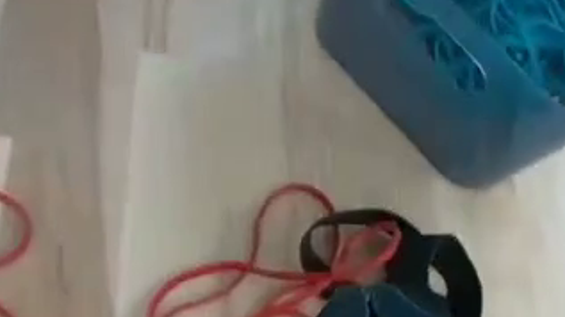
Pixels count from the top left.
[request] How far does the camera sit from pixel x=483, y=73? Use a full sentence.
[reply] Looking through the camera, pixel x=483, y=73 is about 21.2 cm away.
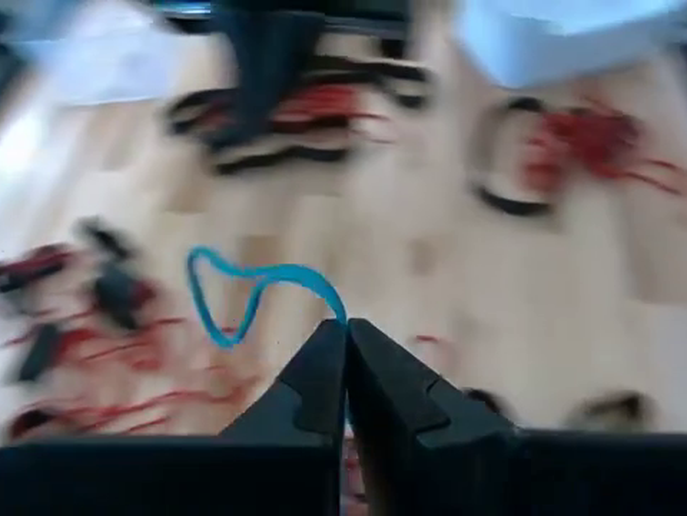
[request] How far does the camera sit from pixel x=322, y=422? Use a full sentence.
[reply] Looking through the camera, pixel x=322, y=422 is about 6.0 cm away.
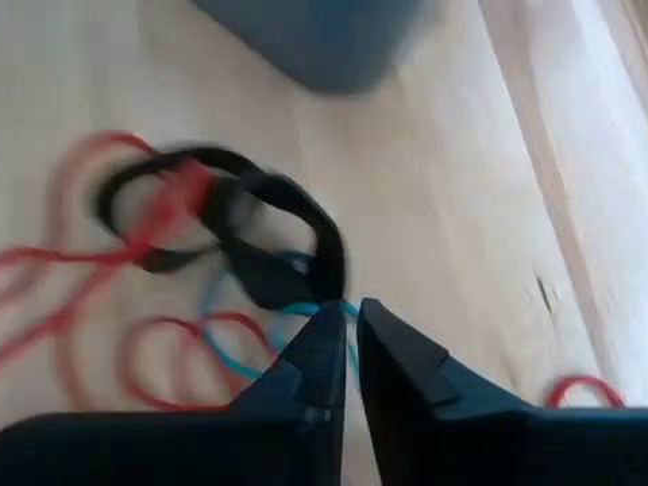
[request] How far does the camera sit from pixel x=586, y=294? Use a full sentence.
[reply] Looking through the camera, pixel x=586, y=294 is about 16.1 cm away.
